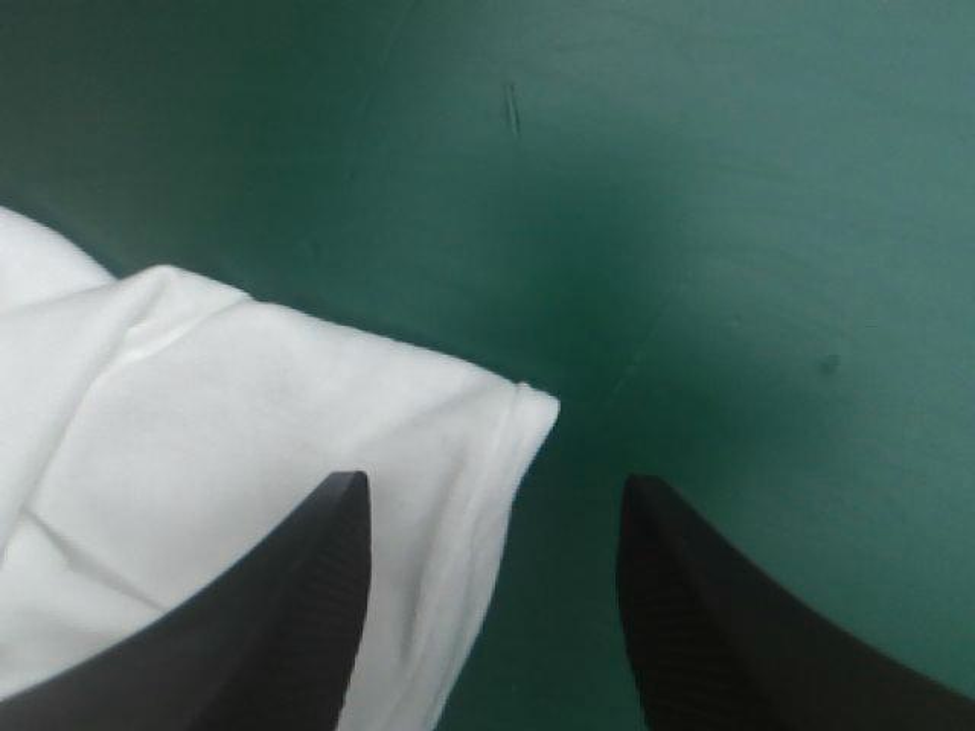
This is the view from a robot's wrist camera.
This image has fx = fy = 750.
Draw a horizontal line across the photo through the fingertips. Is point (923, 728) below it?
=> Yes.
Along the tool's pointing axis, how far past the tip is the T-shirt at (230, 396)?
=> 2.8 cm.
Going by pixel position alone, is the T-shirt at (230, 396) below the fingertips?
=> No.
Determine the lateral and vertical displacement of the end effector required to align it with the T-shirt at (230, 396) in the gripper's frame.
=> 5.1 cm to the left, 1.0 cm up.
